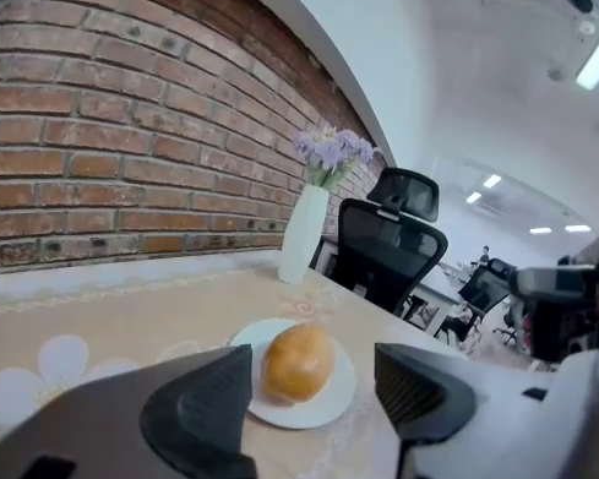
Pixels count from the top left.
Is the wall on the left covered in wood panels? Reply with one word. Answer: No
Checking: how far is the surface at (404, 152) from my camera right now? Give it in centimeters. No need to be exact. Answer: 143
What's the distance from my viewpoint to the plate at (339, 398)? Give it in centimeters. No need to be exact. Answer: 16
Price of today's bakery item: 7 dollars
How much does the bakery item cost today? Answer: 7 dollars
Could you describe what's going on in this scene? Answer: A gripper is poised over a table with a patterned tablecloth, where a round golden-brown bun sits on a white plate. Behind it are a white vase of purple flowers and a brick wall. Black office chairs and a bright office space stretch away to the right.
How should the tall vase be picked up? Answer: Gently, keeping it upright
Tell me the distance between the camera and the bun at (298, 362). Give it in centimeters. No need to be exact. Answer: 14
